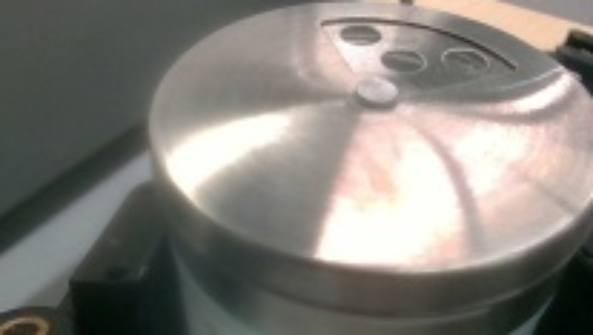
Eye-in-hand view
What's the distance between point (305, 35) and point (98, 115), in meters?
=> roughly 0.146 m
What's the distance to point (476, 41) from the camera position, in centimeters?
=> roughly 7.3 cm
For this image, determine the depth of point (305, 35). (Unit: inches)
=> roughly 2.8 in
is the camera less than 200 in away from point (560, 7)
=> yes
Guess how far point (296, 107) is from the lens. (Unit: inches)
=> roughly 2.4 in
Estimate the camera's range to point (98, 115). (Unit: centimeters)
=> roughly 20.3 cm
